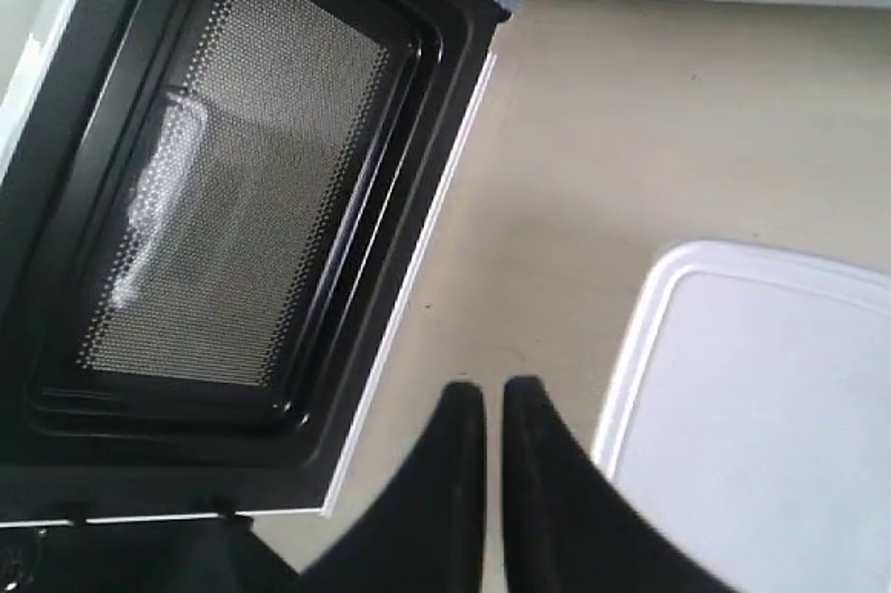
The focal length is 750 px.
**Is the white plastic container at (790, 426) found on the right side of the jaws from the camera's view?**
Yes

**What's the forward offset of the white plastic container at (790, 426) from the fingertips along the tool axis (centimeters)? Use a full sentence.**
The approach depth from the fingertips to the white plastic container at (790, 426) is about 14.1 cm.

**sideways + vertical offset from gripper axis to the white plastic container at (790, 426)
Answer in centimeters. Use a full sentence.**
The in-plane displacement from the gripper axis to the white plastic container at (790, 426) amounts to 11.6 cm right and 9.7 cm down.

